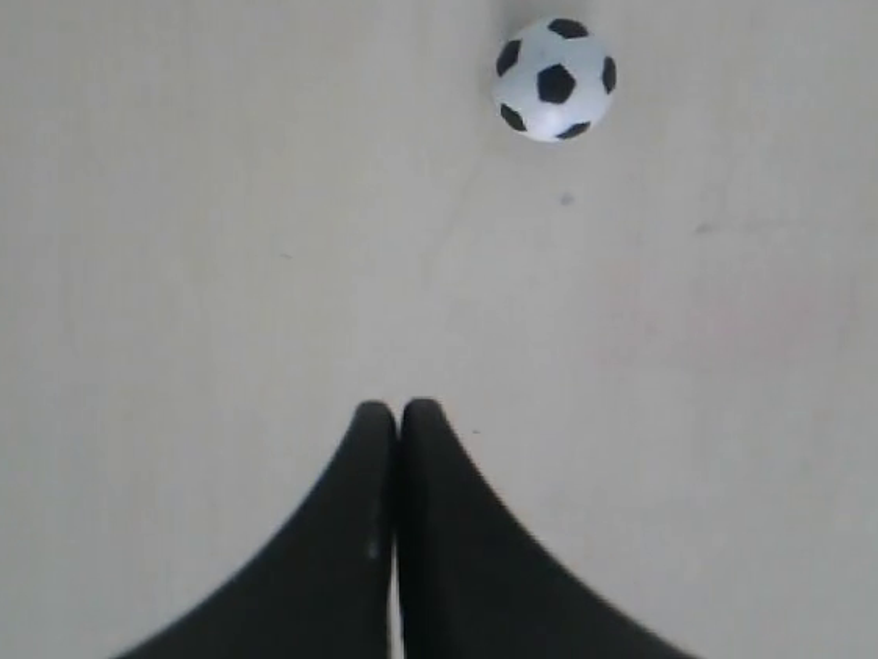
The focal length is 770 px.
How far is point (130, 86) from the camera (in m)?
0.225
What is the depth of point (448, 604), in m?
0.067
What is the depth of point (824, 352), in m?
0.280
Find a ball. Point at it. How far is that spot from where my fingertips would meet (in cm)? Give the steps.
Where the fingertips would meet: at (403, 457), depth: about 12.0 cm
Ball: at (554, 79), depth: about 20.5 cm
Forward = object depth - fingertip depth = 20.5 - 12.0 = 8.5 cm
Right of the fingertips: about 4.0 cm
Down from the fingertips: about -7.8 cm
Total distance = sqrt(forward^2 + right^2 + down^2) = sqrt(8.5^2 + 4.0^2 + (-7.8)^2) = 12.2 cm
